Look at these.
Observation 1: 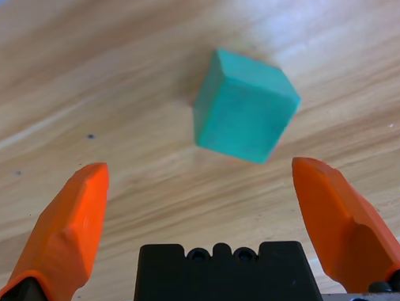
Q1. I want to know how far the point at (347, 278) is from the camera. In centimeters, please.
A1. 10.0

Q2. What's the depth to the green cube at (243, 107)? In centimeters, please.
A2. 14.9

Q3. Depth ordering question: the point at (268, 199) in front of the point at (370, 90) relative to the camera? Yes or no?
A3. no

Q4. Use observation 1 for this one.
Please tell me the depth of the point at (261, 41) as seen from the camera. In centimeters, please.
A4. 17.2

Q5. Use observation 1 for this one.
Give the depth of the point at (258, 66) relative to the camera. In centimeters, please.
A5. 16.8

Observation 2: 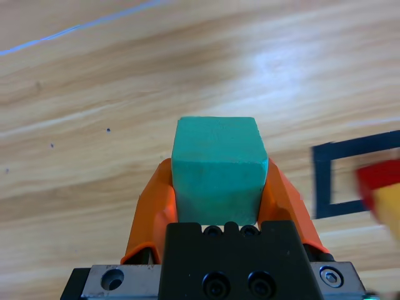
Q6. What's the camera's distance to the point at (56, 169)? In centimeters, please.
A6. 26.9

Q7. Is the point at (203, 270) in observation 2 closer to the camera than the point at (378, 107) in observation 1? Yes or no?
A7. yes

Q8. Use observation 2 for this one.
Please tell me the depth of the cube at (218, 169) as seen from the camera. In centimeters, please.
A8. 10.7

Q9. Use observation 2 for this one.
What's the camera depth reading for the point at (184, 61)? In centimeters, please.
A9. 20.1

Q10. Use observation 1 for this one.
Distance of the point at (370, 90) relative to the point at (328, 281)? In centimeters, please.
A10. 19.7

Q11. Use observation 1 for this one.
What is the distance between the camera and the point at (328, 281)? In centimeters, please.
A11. 30.1

